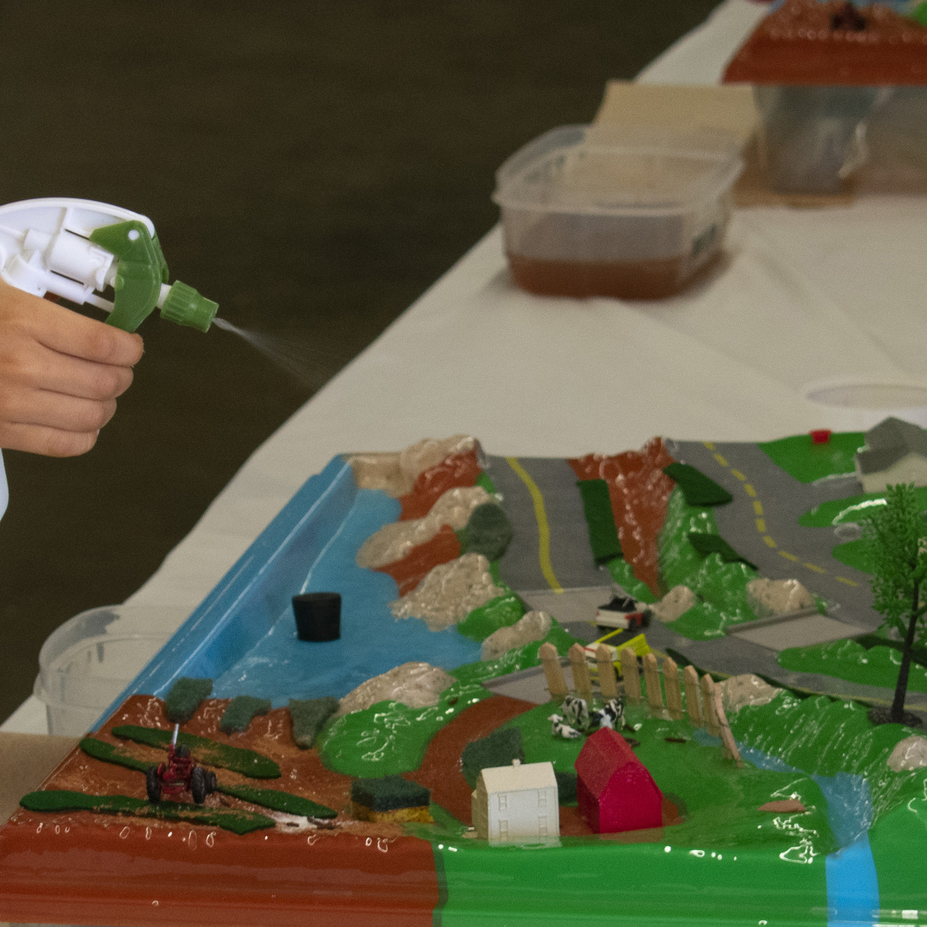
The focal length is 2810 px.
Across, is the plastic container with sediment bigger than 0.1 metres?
yep
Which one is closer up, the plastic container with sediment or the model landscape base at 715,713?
the model landscape base
